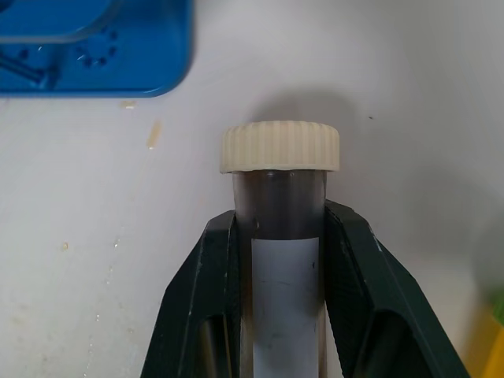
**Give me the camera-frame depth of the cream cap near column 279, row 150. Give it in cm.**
About 7.6cm

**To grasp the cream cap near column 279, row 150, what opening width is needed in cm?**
About 1.2cm

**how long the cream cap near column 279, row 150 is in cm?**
About 3.2cm

